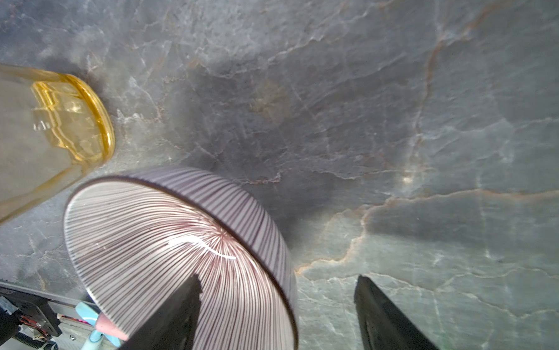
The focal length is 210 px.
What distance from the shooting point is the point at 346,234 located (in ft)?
0.40

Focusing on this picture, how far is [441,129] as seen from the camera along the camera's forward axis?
90mm

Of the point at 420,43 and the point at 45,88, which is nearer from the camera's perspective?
the point at 420,43

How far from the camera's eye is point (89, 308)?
0.745 feet

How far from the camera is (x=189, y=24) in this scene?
3.98 inches

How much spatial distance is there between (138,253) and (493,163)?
0.18 metres

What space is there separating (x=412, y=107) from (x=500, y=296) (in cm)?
10.5

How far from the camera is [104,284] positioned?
112 mm

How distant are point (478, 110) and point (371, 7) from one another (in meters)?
0.06

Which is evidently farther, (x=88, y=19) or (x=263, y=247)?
(x=88, y=19)

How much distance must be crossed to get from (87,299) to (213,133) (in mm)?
282

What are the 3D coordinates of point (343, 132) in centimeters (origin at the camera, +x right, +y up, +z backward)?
(3.1, 1.9, -10.1)

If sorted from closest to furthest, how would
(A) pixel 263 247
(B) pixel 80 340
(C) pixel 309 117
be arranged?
(A) pixel 263 247, (C) pixel 309 117, (B) pixel 80 340

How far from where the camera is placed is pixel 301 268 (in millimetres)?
142

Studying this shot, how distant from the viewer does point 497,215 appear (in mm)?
97

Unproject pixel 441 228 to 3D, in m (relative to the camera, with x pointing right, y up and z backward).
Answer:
(0.080, -0.025, -0.106)

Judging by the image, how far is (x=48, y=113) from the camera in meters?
0.11

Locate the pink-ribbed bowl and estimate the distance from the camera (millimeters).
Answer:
(168, 241), 132 millimeters
